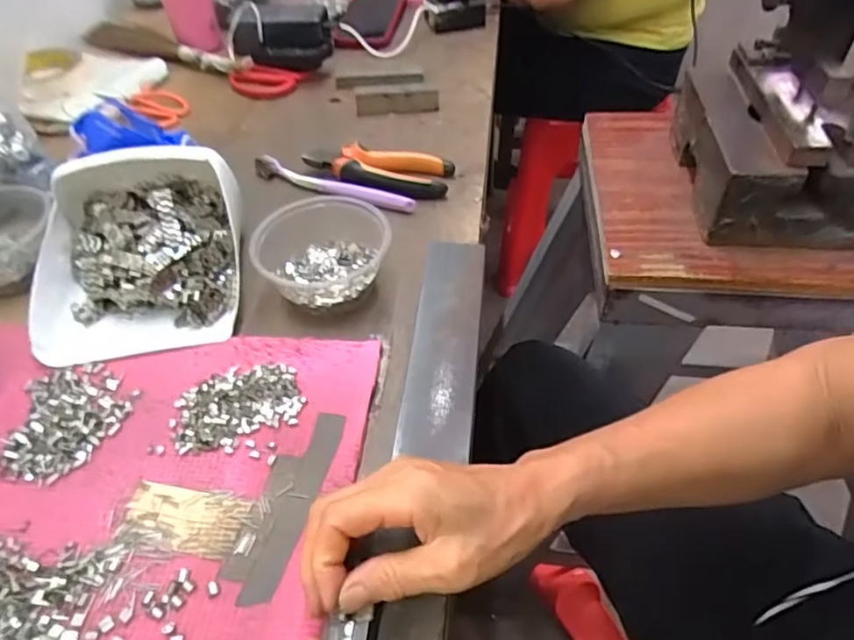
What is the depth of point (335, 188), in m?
0.57
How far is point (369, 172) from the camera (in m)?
0.57
